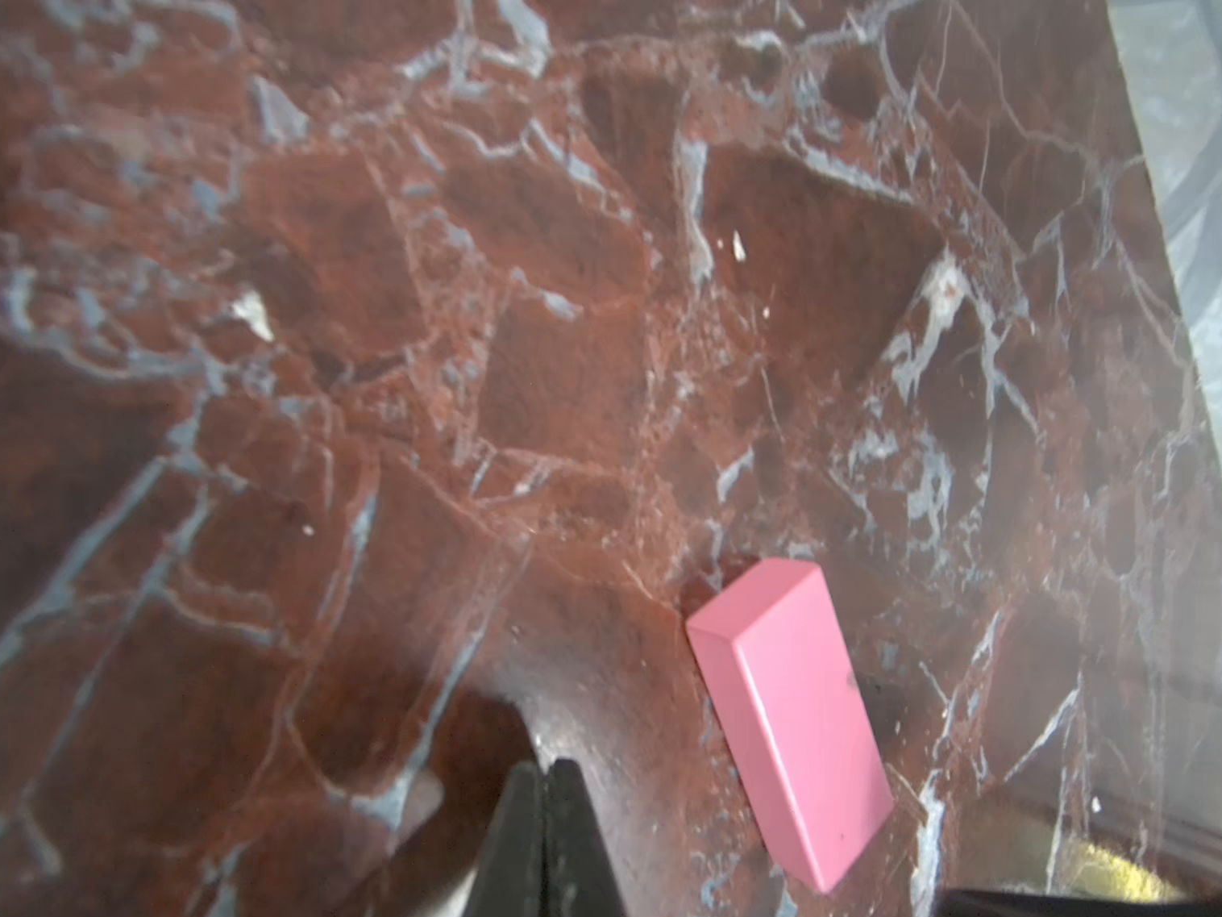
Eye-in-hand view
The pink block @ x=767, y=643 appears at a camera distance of 11 centimetres.
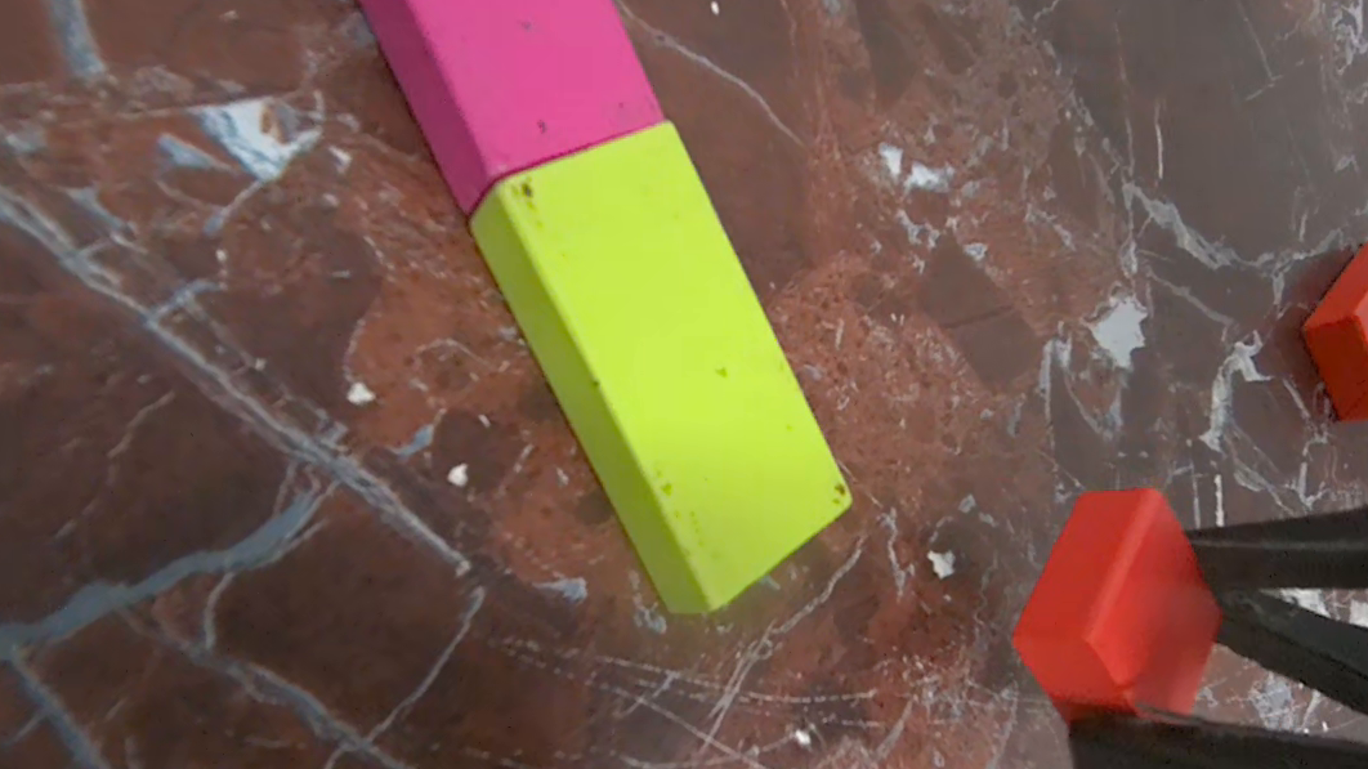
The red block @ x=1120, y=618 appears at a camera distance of 13 centimetres.
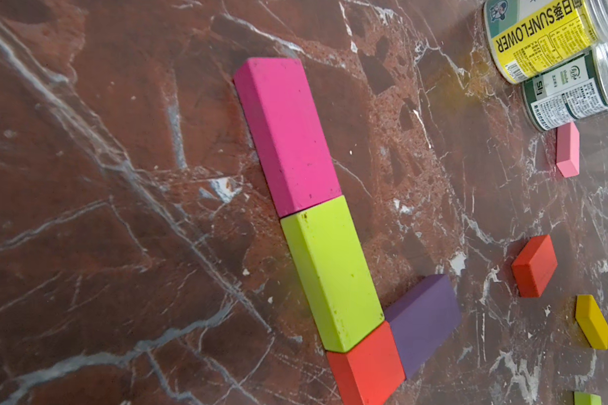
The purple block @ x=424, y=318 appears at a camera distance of 18 centimetres.
